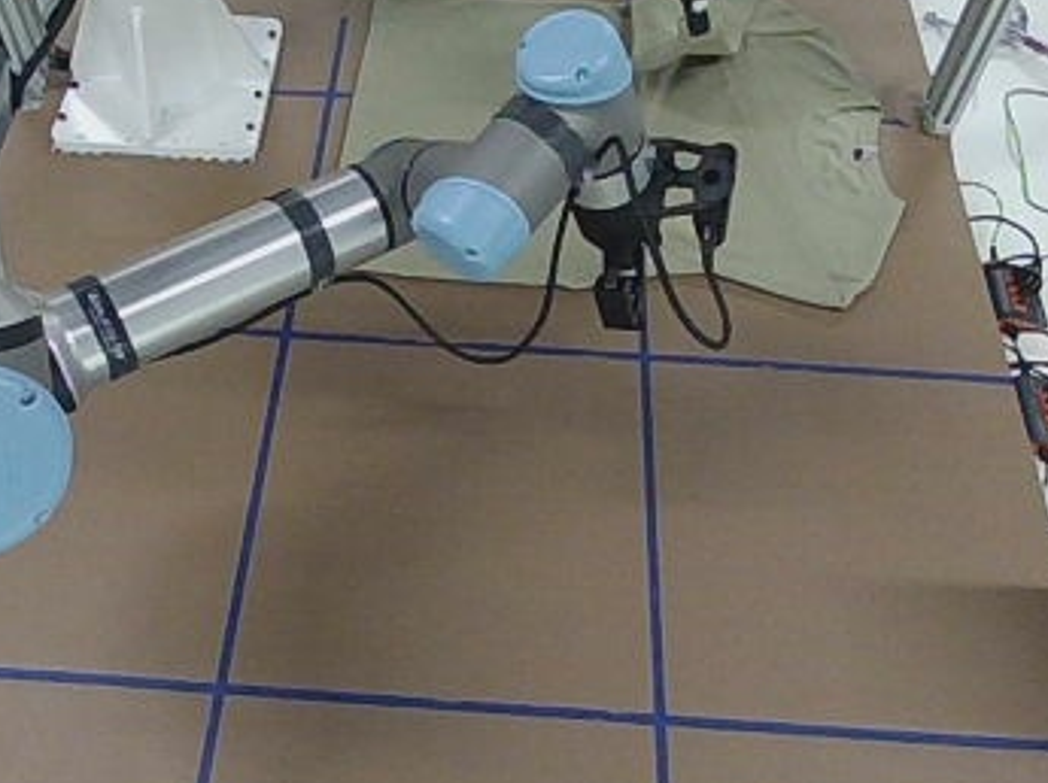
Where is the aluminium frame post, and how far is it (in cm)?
(940, 95), 138.3 cm
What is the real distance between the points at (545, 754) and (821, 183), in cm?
79.0
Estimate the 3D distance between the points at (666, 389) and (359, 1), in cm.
75.8
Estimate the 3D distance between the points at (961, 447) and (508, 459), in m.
0.475
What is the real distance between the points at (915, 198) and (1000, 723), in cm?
65.1
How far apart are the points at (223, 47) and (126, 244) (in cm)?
28.8
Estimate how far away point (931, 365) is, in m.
1.232
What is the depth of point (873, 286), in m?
1.297
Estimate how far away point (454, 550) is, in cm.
110.3
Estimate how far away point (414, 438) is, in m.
1.176
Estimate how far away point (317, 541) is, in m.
1.106
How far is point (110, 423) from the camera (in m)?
1.187
